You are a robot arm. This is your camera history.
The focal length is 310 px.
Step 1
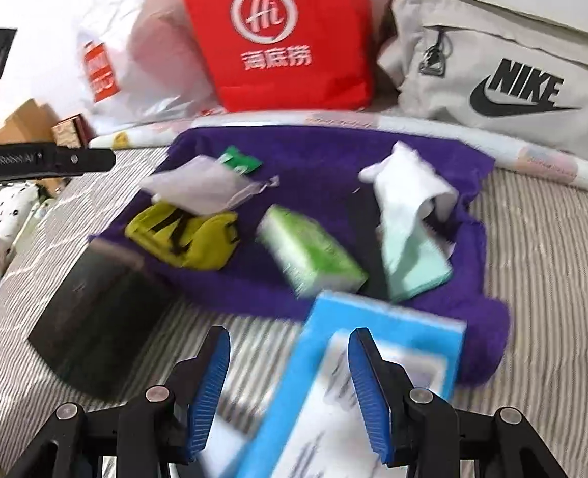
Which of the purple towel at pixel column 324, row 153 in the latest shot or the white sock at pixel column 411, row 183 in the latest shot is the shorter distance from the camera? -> the white sock
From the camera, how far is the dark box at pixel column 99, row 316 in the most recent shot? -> 19.5 centimeters
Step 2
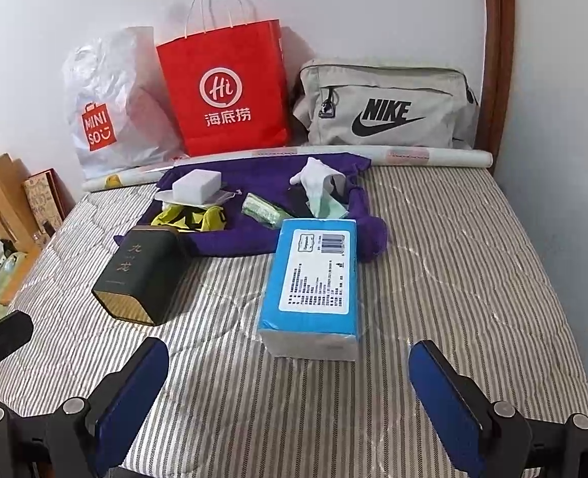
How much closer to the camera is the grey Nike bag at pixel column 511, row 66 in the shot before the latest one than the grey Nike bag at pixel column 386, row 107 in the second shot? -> 28.9 centimeters
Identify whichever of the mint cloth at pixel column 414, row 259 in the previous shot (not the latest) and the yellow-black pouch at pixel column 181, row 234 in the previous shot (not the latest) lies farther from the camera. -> the yellow-black pouch
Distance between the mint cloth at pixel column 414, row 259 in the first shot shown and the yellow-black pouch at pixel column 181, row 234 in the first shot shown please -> 20.1 centimeters
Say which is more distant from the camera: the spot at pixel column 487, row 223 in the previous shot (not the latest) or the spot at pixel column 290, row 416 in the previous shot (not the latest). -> the spot at pixel column 487, row 223 in the previous shot (not the latest)
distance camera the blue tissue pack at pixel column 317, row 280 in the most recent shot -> 30.3 centimeters
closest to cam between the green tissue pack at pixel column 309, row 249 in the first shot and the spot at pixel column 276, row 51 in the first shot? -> the green tissue pack at pixel column 309, row 249 in the first shot
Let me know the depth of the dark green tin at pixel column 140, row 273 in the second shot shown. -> 33.4 centimeters
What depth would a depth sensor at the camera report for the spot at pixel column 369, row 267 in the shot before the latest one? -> 22.5 centimeters
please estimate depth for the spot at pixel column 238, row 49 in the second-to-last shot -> 36.8 centimeters
